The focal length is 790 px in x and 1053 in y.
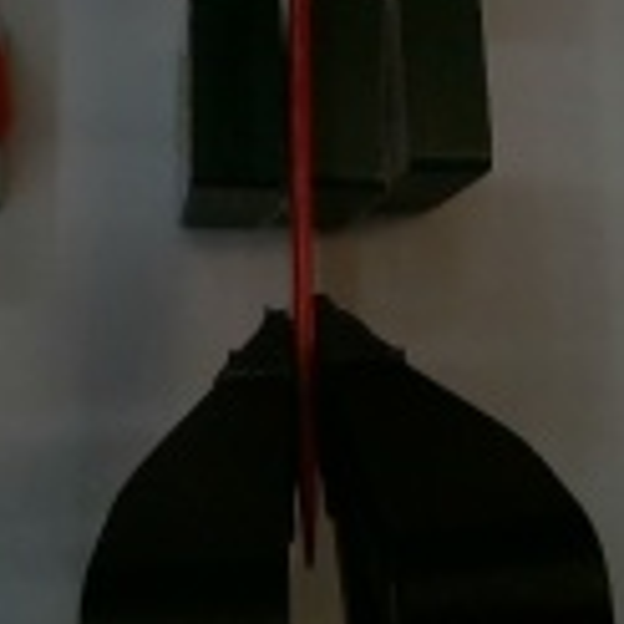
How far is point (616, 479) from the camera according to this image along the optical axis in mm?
196

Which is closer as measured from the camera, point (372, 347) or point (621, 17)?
point (372, 347)

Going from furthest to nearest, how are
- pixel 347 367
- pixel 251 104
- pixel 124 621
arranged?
pixel 251 104, pixel 347 367, pixel 124 621

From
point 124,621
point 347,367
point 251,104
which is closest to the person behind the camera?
point 124,621

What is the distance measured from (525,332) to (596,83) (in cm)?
5.5

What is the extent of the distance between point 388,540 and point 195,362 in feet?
0.337

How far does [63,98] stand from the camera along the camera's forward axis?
0.179 meters

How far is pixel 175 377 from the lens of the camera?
0.583 feet

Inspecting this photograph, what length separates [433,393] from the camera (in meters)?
0.104

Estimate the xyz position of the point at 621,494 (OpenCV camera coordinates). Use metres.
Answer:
(0.075, 0.033, 0.196)

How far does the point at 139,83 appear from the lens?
0.600 ft

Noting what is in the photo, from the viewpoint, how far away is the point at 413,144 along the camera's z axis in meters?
0.153

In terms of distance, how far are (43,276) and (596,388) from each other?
0.134m

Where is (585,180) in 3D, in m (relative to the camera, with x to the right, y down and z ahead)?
(0.071, -0.026, 0.203)

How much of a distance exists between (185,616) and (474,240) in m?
0.137

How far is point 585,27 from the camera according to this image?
0.208 m

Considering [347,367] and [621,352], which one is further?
[621,352]

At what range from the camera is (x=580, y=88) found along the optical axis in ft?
0.675

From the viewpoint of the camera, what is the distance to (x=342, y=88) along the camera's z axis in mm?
155

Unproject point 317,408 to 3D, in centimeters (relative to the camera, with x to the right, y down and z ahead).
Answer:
(0.1, 1.1, 11.9)

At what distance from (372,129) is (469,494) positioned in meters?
0.083

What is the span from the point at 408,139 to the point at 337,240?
1.55 inches
